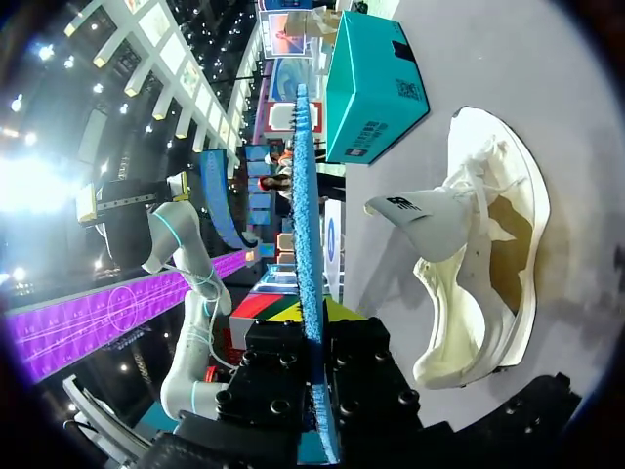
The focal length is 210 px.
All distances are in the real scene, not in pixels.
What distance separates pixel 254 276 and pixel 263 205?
2656 millimetres

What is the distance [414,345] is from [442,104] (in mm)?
439

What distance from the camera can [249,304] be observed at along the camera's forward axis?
17.272 feet

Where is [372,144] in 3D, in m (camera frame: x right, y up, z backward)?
(0.135, 0.197, -0.468)

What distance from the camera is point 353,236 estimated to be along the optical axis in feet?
2.775

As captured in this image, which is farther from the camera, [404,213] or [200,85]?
[200,85]

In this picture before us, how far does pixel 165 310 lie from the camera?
507.9cm

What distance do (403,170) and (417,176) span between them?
0.059 m

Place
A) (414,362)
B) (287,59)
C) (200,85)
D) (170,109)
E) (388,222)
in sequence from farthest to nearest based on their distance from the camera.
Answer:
1. (287,59)
2. (200,85)
3. (170,109)
4. (388,222)
5. (414,362)

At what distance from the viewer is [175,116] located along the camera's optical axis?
498.2 centimetres

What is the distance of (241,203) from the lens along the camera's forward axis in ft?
24.283

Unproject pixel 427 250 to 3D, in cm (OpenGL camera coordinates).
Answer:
(6.6, -1.6, -11.1)

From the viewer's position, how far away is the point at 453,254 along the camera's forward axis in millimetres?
115

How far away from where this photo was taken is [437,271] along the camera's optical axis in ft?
0.558

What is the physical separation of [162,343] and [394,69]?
7.526 metres

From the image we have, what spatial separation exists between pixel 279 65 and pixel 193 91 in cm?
337.2

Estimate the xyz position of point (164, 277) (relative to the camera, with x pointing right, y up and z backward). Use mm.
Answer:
(-5109, -1790, -5409)

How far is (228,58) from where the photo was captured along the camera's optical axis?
609.5 centimetres

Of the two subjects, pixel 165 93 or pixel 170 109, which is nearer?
pixel 165 93

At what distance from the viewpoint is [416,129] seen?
0.342 meters

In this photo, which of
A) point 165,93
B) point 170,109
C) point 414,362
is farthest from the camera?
point 170,109

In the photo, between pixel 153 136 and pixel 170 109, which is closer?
pixel 153 136
